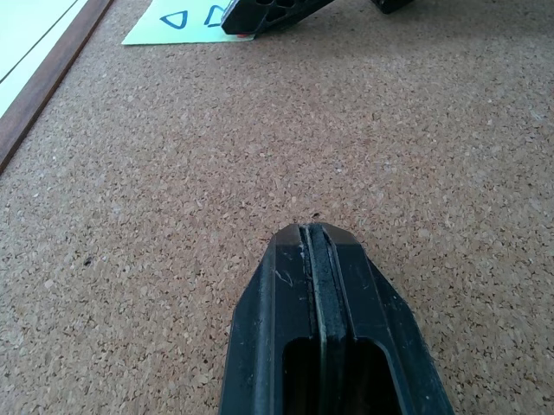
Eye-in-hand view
The camera is separated from the spot at (211, 280) by 104 mm.
Measured from the camera, the closer of the spot at (499, 85) and the spot at (447, 235) is the spot at (447, 235).
From the lens, the spot at (531, 176) is about 110 mm away.
The z-distance from the camera to the spot at (110, 156) is 141 mm.
From where the picture was taken, the spot at (233, 198) is about 120 mm away.
By my estimate, the spot at (367, 107) is 137 mm from the camera.
The distance separating the spot at (211, 280) and the spot at (531, 176) is roughly 108 mm.
